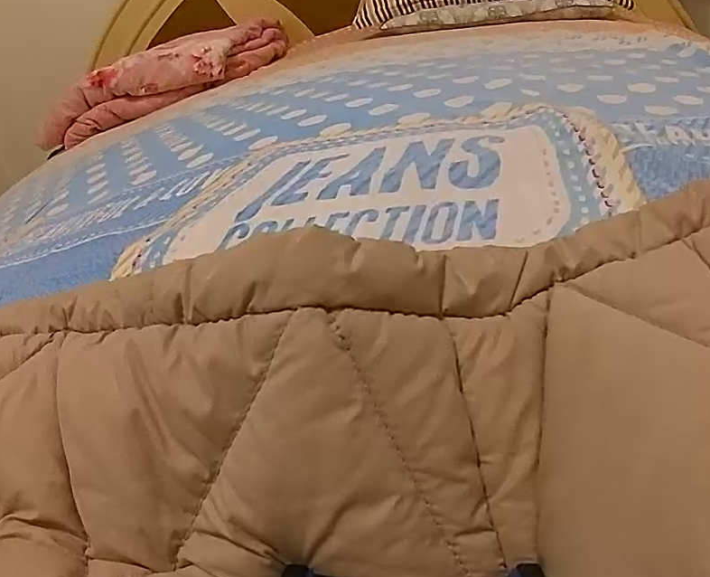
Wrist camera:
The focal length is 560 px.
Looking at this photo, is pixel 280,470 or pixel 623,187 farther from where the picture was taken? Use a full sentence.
Of pixel 280,470 and pixel 623,187, the camera is farther from pixel 623,187.
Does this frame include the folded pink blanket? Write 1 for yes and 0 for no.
1
